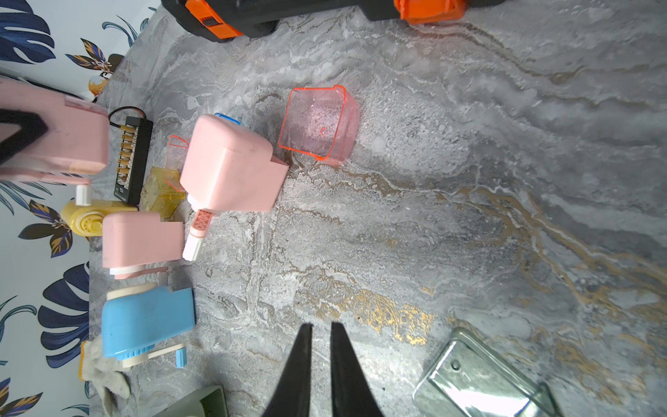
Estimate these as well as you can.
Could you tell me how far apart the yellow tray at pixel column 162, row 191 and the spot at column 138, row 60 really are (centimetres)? 33.6 centimetres.
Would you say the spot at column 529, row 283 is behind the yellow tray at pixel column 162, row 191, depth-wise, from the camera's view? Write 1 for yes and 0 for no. 0
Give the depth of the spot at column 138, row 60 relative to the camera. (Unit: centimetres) 47.4 centimetres.
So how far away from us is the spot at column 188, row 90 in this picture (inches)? 14.2 inches.
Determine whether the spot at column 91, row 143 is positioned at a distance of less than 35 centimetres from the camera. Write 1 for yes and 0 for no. 1
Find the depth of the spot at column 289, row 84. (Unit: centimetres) 25.0 centimetres.
